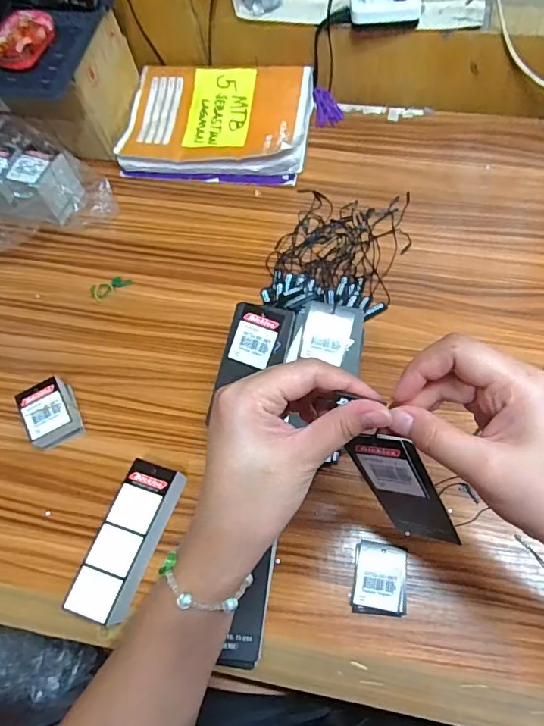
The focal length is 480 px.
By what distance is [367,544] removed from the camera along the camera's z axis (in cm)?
36.4

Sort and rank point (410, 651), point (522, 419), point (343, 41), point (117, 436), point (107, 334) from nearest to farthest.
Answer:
1. point (522, 419)
2. point (410, 651)
3. point (117, 436)
4. point (107, 334)
5. point (343, 41)

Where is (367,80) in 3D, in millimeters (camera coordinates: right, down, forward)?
(118, -321, 595)

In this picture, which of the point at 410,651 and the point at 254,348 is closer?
the point at 410,651

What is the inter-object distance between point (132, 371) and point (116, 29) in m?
0.37

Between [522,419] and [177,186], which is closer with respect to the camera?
[522,419]

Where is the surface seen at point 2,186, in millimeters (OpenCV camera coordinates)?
(-265, -170, 559)

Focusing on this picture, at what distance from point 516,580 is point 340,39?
0.57 meters

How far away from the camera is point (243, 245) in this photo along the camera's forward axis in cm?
53.1

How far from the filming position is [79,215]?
575 mm

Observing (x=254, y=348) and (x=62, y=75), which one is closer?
(x=254, y=348)

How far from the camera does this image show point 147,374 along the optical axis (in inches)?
18.81

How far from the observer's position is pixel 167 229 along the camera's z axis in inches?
22.10

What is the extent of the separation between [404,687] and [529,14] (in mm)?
653

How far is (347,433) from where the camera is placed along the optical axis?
0.749ft

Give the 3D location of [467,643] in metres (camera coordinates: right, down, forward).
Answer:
(0.147, 0.211, 0.317)

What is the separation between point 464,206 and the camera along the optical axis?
0.51 metres

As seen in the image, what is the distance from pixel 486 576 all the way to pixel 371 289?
280mm

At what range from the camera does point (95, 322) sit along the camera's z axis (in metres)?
0.52

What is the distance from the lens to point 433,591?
1.113ft

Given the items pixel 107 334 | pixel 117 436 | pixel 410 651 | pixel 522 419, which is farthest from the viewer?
pixel 107 334

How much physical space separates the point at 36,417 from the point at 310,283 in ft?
0.89

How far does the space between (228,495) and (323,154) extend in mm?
458
